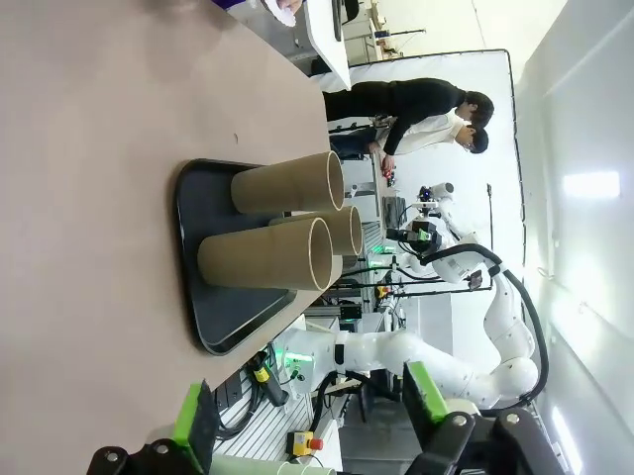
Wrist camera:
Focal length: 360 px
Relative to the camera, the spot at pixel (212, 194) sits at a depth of 471 millimeters.
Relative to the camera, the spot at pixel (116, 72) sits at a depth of 301 millimeters.
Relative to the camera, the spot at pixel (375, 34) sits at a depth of 3343 millimeters.
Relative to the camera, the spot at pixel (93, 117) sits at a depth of 281 millimeters.
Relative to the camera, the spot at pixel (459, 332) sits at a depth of 3273 millimeters.
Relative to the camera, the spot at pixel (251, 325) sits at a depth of 541 millimeters.
